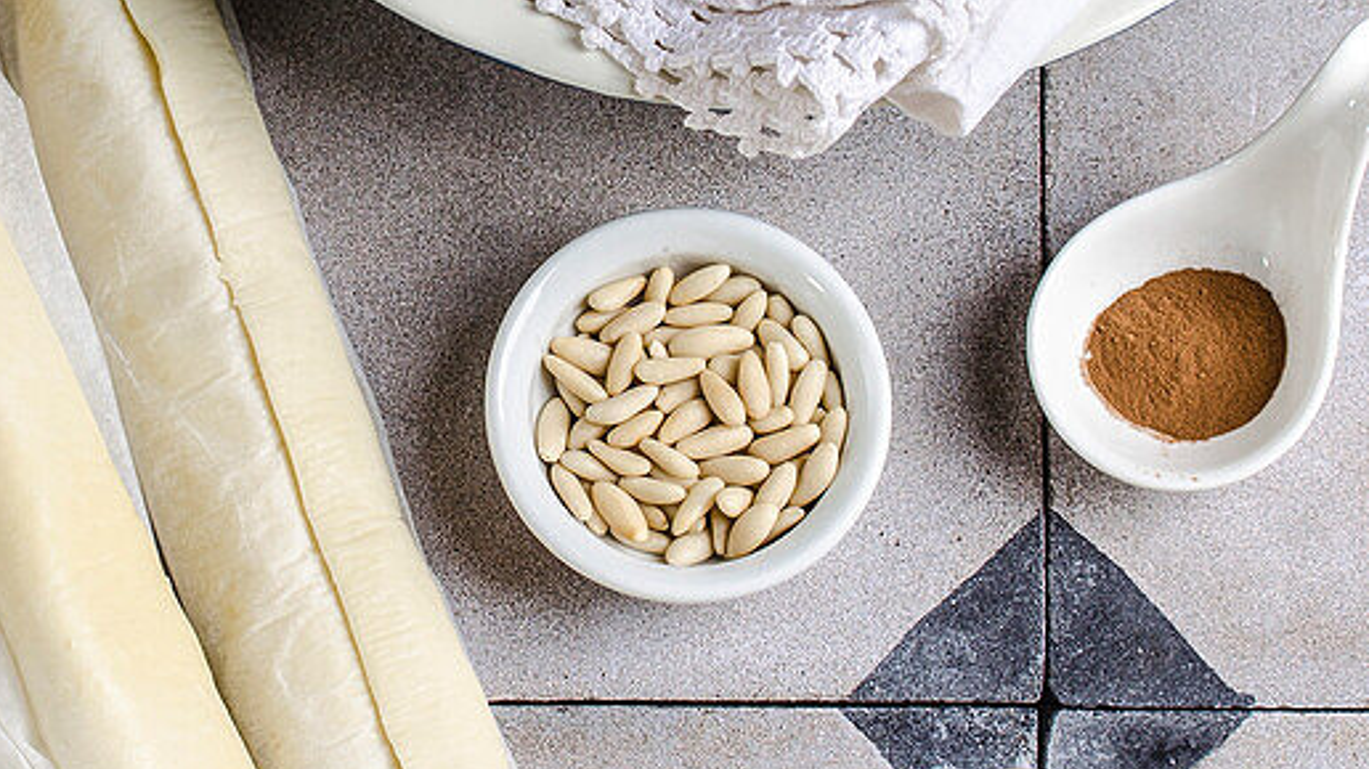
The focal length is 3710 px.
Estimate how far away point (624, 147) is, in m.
0.728
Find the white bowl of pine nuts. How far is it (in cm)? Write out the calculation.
Position in the image: (688, 404)
Edge pixels: (489, 375), (890, 436)
Apparent span = √((890 - 489)² + (436 - 375)²) = 406 px
Actual span ≈ 7.6 cm
Distance from the camera = focal length · actual span / apparent span = 3710 · 7.6 / 406 = 69.4 cm
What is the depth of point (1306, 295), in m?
0.697
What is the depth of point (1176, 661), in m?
0.715
